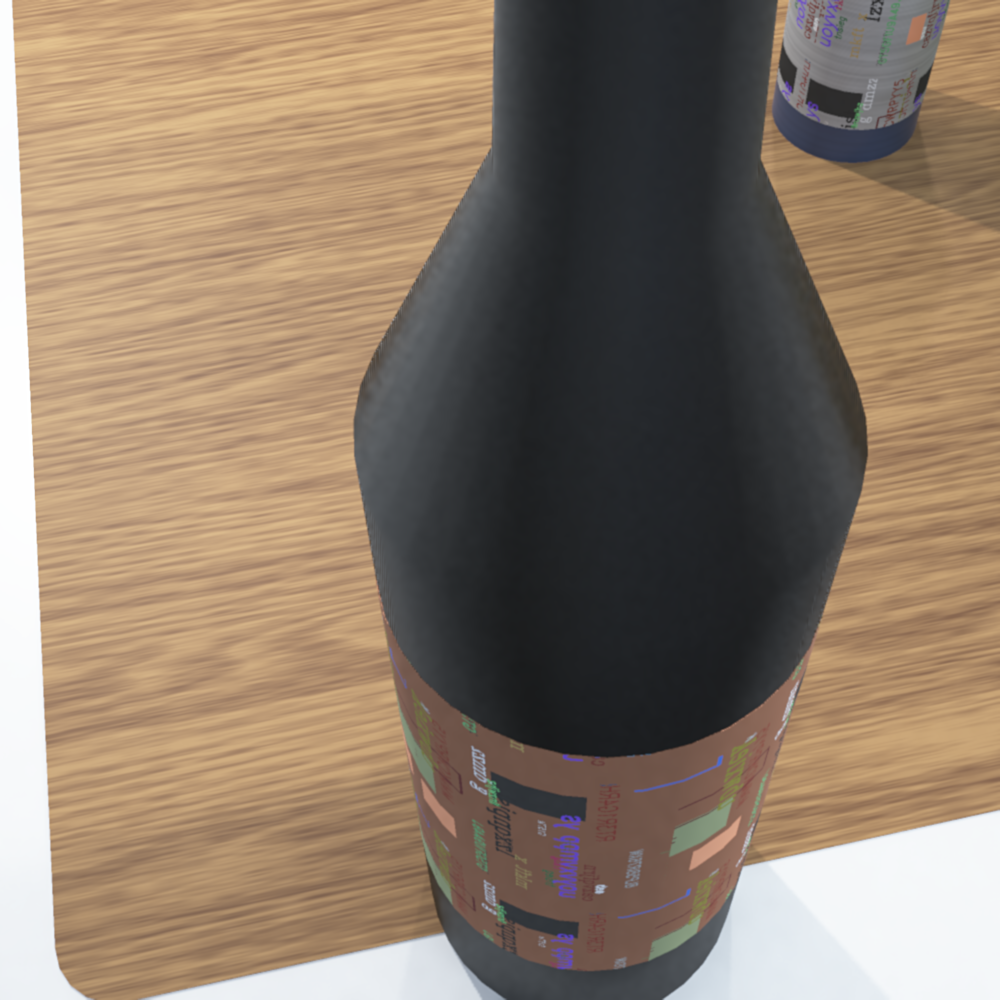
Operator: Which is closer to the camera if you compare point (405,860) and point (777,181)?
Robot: Point (405,860) is closest.
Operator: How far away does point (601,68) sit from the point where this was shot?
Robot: Point (601,68) sits about 14.8 cm away.
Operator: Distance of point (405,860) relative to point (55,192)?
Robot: Approximately 27.4 cm.
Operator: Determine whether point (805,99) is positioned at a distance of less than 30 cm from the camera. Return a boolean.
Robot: False
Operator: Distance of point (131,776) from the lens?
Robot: Looks like 39.1 cm.
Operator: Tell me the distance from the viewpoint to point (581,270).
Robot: It's 17.1 cm away.
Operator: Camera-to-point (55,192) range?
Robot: Looks like 51.4 cm.
